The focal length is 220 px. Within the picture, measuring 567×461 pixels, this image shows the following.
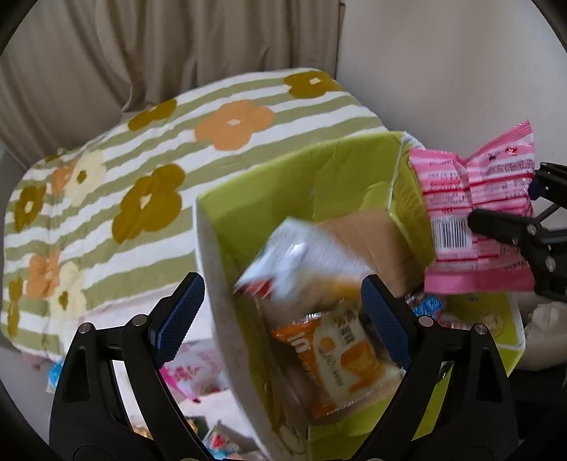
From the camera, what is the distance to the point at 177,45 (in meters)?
0.716

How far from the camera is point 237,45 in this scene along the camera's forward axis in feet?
2.747

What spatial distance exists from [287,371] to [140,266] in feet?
1.462

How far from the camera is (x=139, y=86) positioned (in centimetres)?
78.0

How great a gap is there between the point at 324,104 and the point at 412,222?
2.140ft

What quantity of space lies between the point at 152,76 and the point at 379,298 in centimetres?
122.9

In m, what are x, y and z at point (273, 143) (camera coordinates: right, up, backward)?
(-0.033, 0.230, -0.654)

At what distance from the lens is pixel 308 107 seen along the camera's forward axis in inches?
28.96

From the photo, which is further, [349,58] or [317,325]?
[349,58]

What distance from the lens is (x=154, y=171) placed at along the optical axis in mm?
619

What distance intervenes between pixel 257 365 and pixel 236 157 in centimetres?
58.2

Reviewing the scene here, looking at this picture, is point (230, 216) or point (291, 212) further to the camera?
point (291, 212)

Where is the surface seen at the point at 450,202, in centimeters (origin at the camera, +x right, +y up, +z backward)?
(11.4, 1.1, -11.8)

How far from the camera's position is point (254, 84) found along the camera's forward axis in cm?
82.5

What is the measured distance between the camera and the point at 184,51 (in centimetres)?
77.7

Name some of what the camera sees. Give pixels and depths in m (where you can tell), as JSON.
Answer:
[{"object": "orange-and-white snack pack", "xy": [340, 355], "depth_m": 0.171}, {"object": "green-striped flowered quilt", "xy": [142, 177], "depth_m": 0.615}, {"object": "lime-green cardboard box", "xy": [301, 170], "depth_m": 0.225}, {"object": "white packet", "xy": [301, 255]}]

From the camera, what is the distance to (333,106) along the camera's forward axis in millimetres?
729
